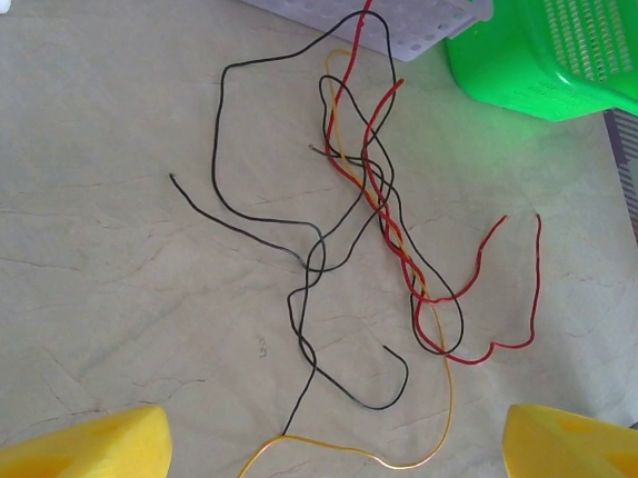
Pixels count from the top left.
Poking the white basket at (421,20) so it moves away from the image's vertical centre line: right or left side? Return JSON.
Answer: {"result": "left"}
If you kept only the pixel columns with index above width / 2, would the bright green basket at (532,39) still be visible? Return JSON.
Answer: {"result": "yes"}
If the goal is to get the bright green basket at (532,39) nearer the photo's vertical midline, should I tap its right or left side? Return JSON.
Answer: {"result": "right"}
